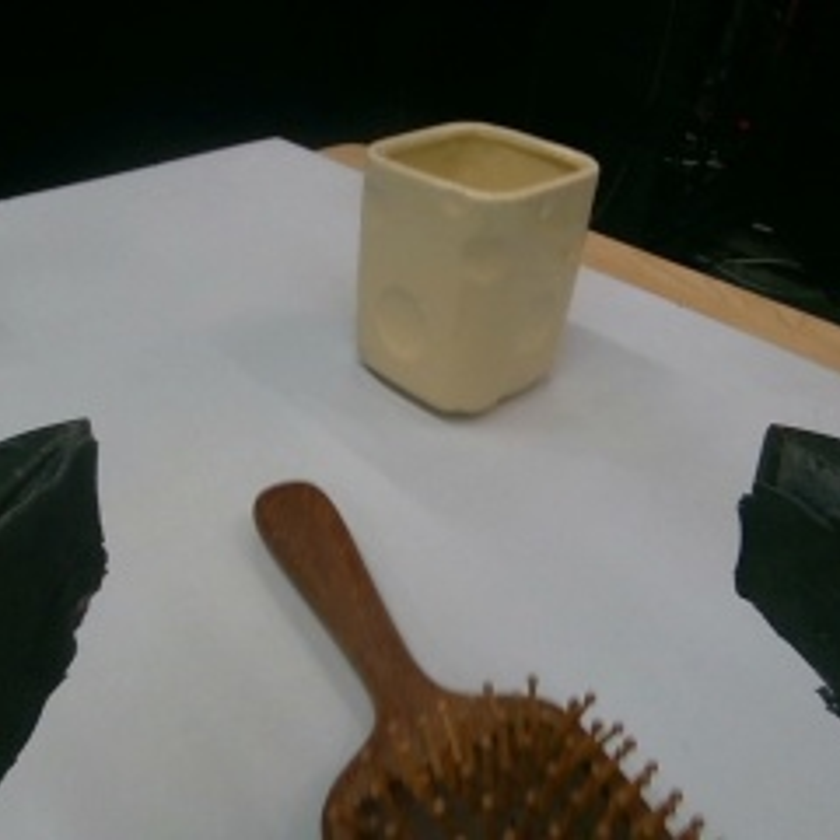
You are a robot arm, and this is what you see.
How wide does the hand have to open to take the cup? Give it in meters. 0.097
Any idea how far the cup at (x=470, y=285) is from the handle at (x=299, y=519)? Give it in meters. 0.118
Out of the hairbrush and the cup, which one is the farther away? cup
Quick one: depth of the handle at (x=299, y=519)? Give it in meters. 0.278
